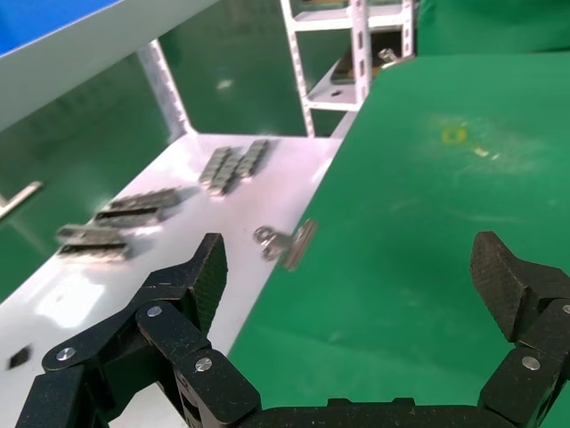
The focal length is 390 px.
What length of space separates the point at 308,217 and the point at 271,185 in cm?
26.8

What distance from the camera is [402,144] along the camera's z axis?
556mm

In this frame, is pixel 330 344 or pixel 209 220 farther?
pixel 209 220

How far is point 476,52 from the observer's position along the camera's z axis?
1.29 meters

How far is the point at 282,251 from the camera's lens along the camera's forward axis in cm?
45.9

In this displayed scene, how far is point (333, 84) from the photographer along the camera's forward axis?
185.0cm

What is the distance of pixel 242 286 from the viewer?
0.57 metres

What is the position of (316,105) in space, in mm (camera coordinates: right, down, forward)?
(147, -493, 1765)

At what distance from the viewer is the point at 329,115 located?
225.5 centimetres

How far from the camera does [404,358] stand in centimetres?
33.6

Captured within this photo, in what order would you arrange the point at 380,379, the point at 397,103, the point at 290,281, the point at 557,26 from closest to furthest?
the point at 380,379 → the point at 290,281 → the point at 397,103 → the point at 557,26

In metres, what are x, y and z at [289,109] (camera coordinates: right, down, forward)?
(0.032, -0.692, 2.580)

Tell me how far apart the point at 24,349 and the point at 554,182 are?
2.242 feet

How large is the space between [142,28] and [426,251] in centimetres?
33.1

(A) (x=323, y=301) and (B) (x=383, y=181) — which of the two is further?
(B) (x=383, y=181)

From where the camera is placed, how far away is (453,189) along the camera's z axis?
18.41 inches

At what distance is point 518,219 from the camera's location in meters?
0.41

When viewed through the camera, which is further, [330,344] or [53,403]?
[330,344]

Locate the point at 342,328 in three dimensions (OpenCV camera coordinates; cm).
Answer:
(5.6, 11.1, 37.1)

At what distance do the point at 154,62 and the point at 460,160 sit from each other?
657 mm

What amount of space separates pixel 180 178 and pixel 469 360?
0.66 m

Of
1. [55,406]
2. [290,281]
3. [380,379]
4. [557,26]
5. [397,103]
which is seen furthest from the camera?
[557,26]

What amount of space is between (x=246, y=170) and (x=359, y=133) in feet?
0.88
